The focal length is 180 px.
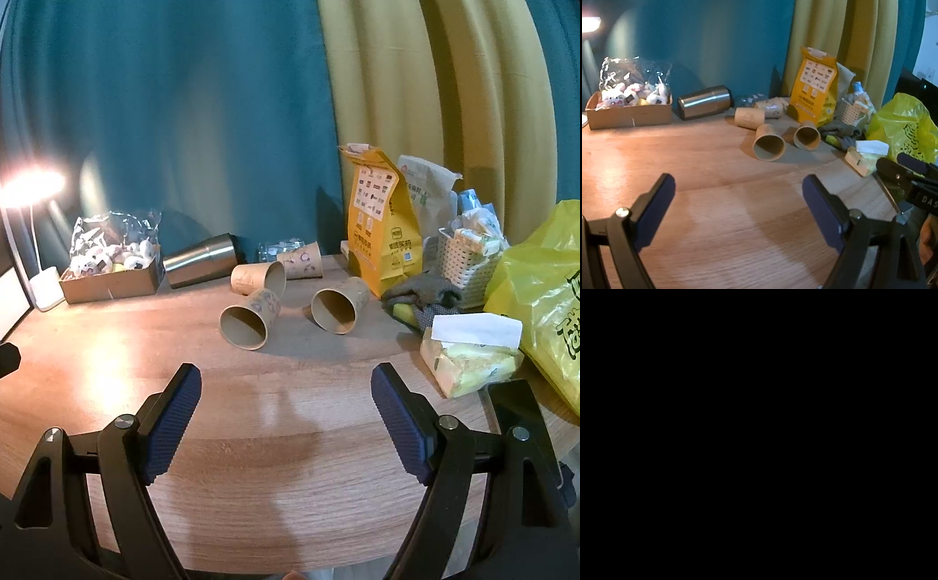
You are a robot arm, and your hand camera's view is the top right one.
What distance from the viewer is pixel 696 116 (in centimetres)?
49.4

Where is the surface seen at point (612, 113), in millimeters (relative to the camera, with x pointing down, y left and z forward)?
(-74, 375, 336)

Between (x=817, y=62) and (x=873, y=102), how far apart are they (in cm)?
50.2

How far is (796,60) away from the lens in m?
0.63

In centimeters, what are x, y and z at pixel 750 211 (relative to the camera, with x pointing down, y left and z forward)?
(11.9, 1.4, 30.0)

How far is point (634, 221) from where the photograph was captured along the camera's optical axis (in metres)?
0.06

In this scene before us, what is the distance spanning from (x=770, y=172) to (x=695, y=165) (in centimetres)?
16.5

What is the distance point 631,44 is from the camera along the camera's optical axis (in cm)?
34.3

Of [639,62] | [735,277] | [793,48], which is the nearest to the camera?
[735,277]

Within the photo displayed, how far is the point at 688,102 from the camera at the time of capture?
0.46 meters

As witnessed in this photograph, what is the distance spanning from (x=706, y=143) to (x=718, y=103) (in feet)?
0.49

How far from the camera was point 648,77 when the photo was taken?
413mm

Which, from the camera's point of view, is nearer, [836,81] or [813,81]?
[836,81]

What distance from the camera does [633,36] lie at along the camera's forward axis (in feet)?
1.09

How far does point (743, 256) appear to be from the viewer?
0.748ft

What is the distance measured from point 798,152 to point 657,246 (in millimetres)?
395

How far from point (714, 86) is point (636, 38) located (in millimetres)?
312

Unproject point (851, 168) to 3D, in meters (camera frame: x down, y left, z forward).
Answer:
(0.071, -0.263, 0.463)

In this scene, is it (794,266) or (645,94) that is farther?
(645,94)

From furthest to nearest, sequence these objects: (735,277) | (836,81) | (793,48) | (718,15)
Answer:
(793,48), (836,81), (718,15), (735,277)

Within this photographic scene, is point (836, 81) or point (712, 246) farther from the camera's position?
point (836, 81)

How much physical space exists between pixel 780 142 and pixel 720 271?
305 millimetres

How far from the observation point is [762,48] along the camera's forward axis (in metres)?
0.56
